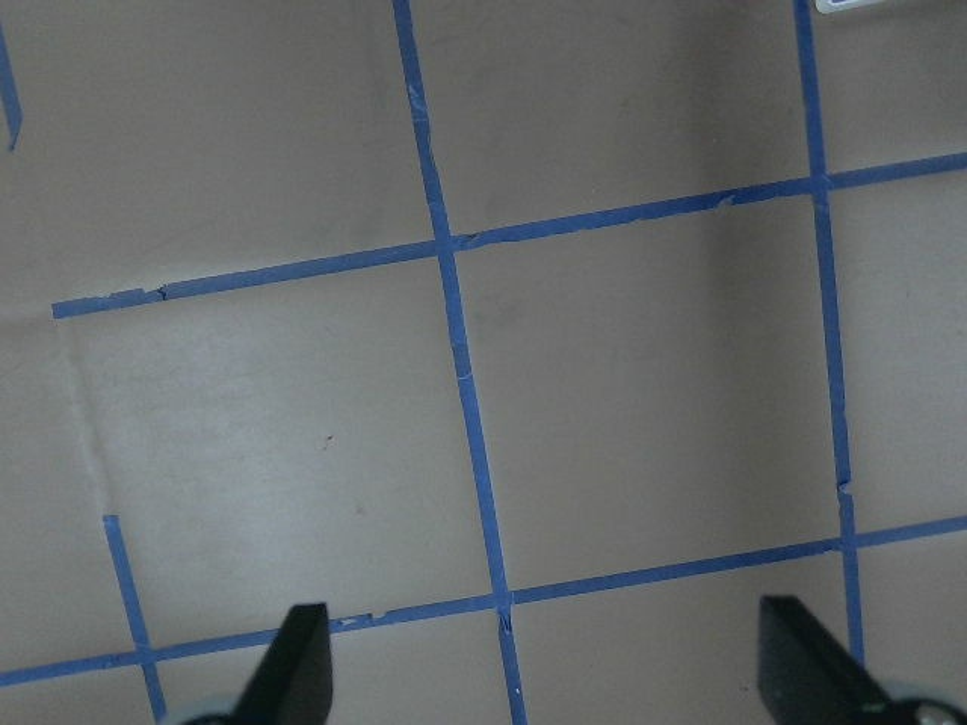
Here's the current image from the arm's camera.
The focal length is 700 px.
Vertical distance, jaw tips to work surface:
29.8 cm
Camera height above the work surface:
44.6 cm
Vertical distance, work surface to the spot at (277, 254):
0.0 cm
